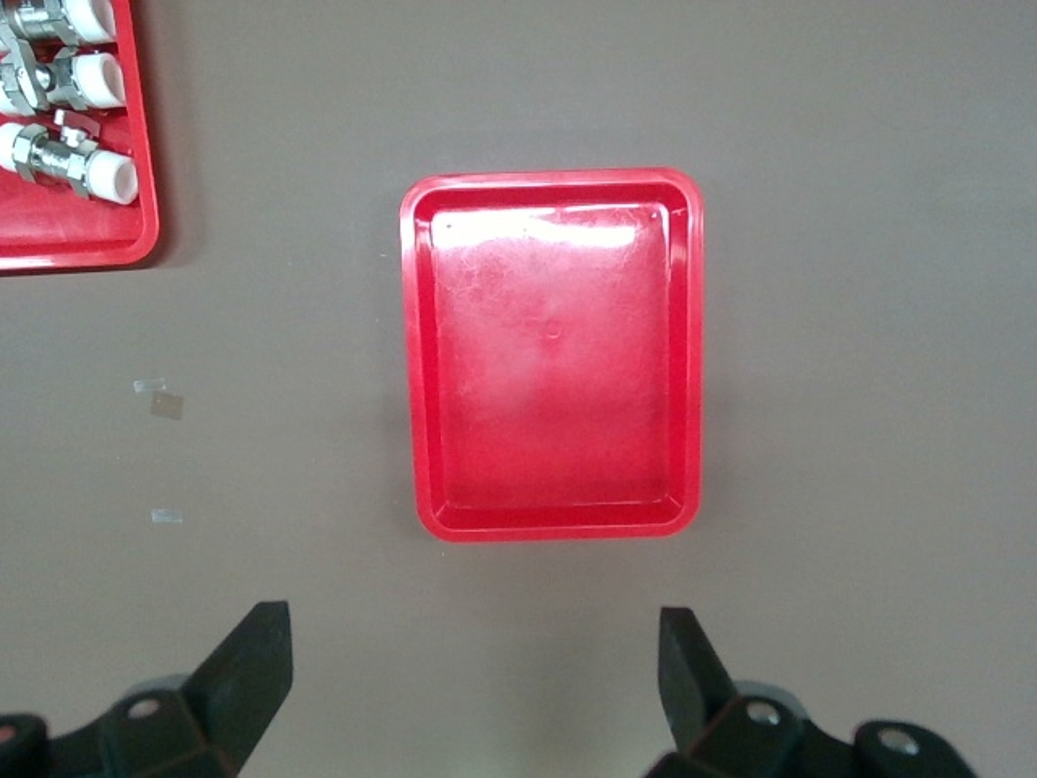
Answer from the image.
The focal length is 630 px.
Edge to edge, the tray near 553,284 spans 0.263 metres.
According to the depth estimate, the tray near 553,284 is 0.579 metres from the camera.
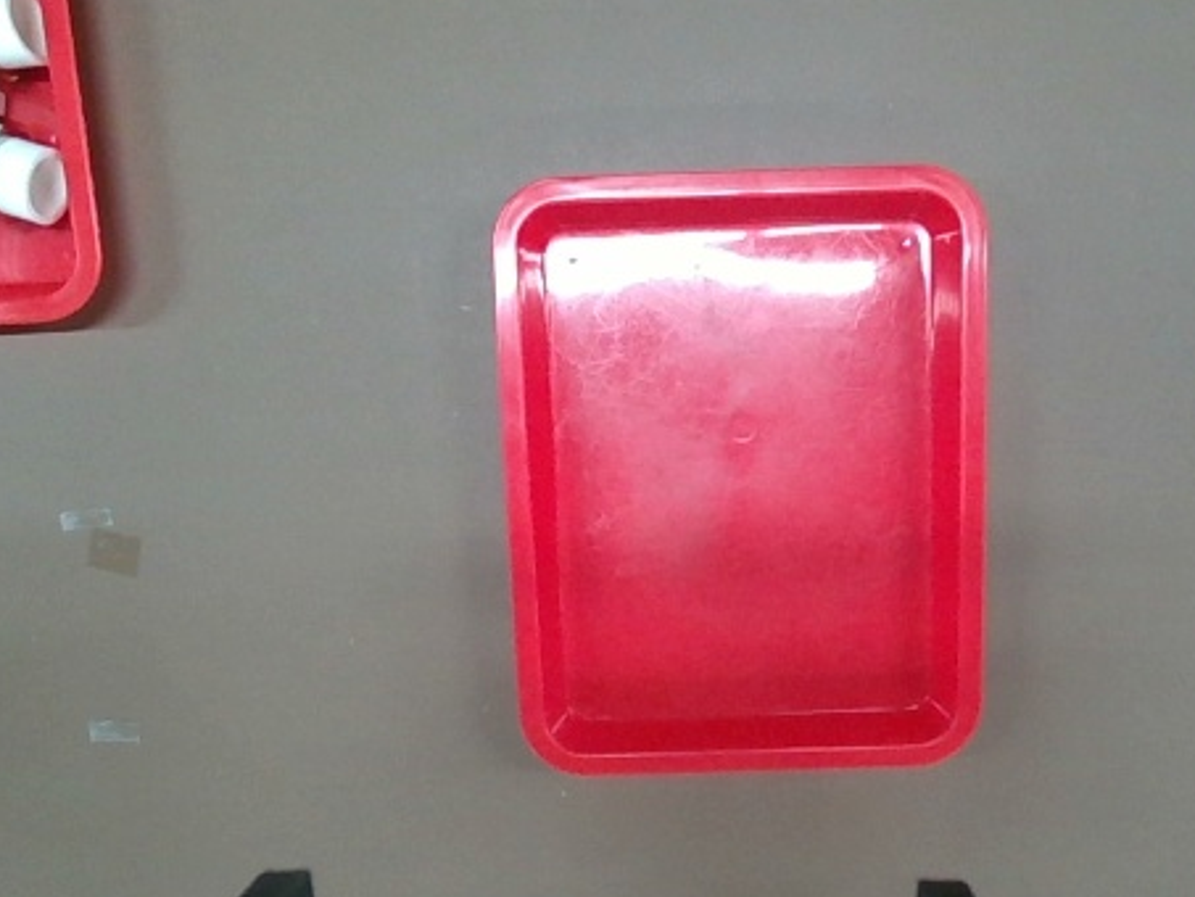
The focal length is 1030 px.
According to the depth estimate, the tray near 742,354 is 0.579 metres from the camera.
